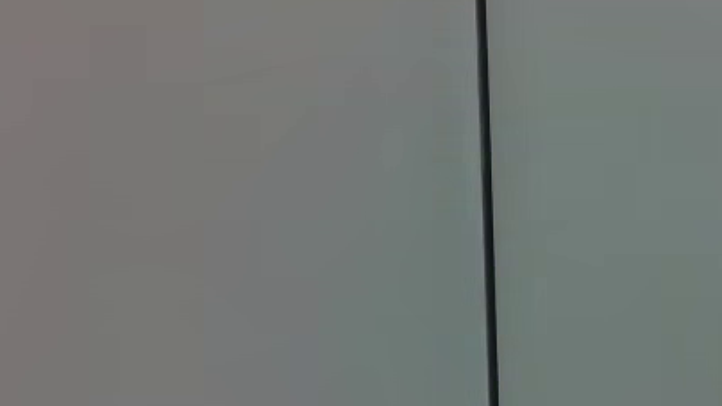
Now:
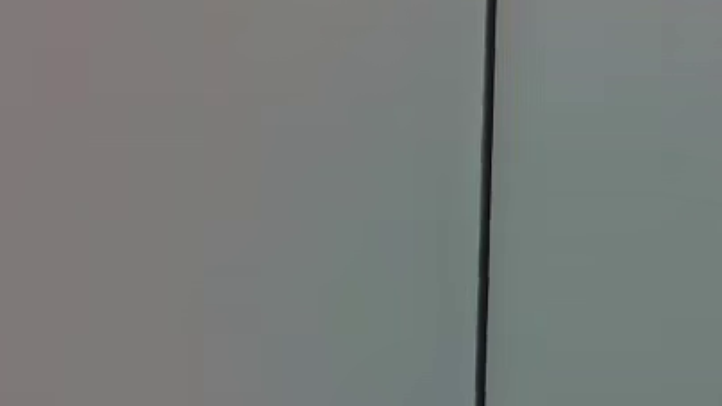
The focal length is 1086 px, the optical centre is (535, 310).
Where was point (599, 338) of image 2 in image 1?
[603, 283]
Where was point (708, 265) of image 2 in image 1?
[705, 204]
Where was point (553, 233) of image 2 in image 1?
[551, 182]
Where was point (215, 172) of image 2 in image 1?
[218, 143]
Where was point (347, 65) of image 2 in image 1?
[340, 29]
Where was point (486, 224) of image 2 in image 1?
[486, 177]
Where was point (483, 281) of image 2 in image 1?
[486, 234]
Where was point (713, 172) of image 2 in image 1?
[705, 112]
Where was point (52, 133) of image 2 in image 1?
[57, 114]
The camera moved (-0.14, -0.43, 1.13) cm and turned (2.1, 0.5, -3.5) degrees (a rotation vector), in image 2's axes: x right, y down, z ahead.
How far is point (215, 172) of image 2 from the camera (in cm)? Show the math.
Same point in image 1: (218, 143)
Lens distortion: small
With the camera's turn undone = (218, 143) rotated by (-2.1, -0.5, 3.5) degrees = (219, 164)
Shift in y = 164 − 172 = -8 px, too small to triangulate
Depth by eye ≈ 42.8 cm
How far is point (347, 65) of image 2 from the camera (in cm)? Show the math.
Same point in image 1: (340, 29)
Lens distortion: small
With the camera's turn undone = (340, 29) rotated by (-2.1, -0.5, 3.5) degrees = (348, 59)
Shift in y = 59 − 65 = -6 px, too small to triangulate
Depth by eye ≈ 42.8 cm
